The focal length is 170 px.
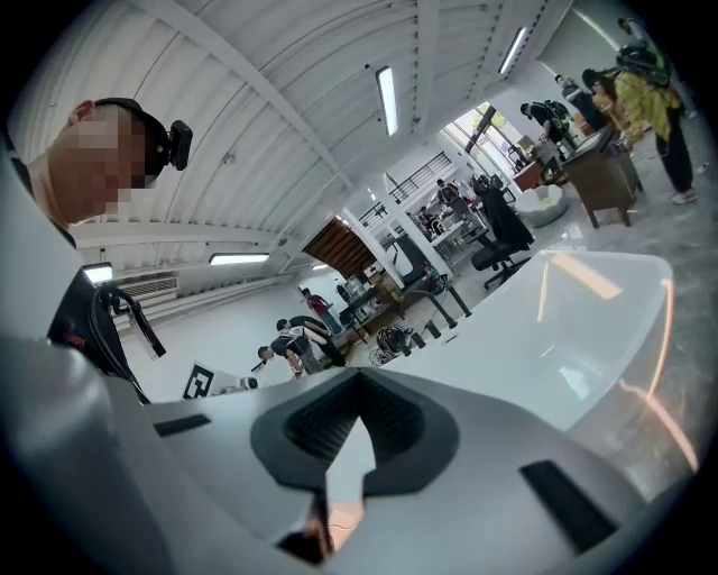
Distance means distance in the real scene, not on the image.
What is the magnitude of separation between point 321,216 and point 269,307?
2473mm

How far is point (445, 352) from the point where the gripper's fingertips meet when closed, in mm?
862

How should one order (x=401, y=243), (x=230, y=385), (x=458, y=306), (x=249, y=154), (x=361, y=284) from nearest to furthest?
(x=230, y=385)
(x=249, y=154)
(x=458, y=306)
(x=401, y=243)
(x=361, y=284)

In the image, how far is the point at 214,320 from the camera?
256.8cm

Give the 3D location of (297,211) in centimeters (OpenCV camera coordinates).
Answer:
(-111.5, -137.4, 286.9)

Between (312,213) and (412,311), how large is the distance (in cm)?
283.3

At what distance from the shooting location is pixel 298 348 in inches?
87.19

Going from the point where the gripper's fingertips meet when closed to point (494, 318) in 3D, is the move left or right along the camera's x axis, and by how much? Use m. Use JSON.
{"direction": "right", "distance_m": 0.679}

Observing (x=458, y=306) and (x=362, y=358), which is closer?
(x=458, y=306)

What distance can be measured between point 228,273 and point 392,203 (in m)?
3.50

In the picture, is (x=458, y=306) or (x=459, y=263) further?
(x=459, y=263)

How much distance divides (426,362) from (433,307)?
1956mm

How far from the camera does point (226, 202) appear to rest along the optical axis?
5.309 ft

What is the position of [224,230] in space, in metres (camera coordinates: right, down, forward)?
(-1.805, -0.751, 1.881)

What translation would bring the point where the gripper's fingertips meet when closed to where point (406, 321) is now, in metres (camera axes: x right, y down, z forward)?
(0.843, 0.562, 2.725)

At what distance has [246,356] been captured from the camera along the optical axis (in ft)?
8.79

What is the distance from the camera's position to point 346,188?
3217mm

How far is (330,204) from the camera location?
3.35 meters

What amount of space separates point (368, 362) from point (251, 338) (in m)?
2.36

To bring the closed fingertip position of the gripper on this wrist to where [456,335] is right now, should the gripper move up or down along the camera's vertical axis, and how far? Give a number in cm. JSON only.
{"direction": "down", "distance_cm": 19.5}

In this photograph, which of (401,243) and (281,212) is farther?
(401,243)

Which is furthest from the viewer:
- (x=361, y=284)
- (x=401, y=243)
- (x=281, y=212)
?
(x=361, y=284)

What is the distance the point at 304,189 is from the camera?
8.097ft

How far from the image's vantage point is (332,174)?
2.59 meters

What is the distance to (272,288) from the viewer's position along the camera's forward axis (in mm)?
4277

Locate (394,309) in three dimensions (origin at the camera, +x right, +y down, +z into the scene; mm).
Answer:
(744, 479, 3436)

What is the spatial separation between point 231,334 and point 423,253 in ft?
13.21
